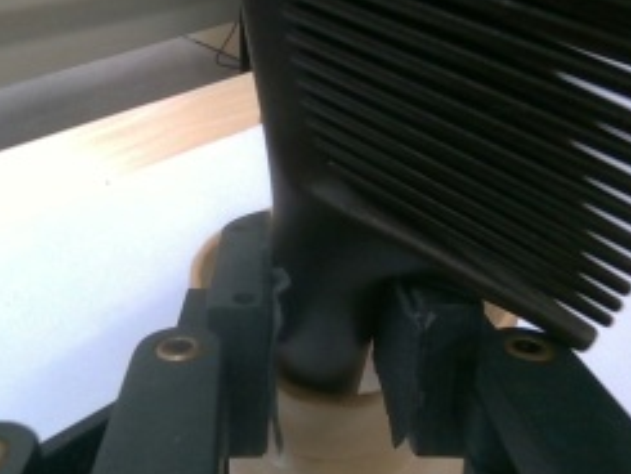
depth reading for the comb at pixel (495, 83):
6.6cm
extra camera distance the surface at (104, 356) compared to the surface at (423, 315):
11.7cm
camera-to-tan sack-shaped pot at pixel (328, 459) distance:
11.1cm
